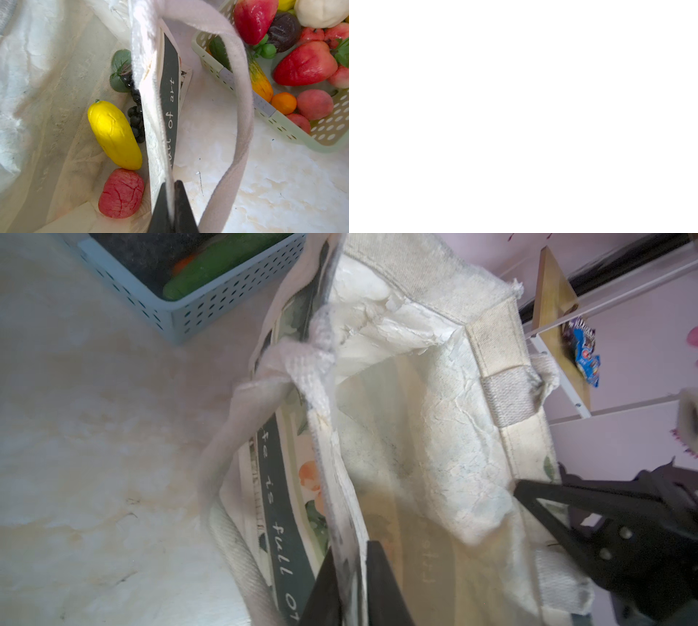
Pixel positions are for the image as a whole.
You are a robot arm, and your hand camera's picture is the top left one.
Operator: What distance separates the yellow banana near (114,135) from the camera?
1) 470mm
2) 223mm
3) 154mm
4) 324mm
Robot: 2)
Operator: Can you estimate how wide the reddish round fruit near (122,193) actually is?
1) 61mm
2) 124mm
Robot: 1)
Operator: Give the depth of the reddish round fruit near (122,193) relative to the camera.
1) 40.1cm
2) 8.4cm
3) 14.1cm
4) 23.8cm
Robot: 4)
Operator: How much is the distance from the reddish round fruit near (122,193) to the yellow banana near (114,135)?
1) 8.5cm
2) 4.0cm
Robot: 1)
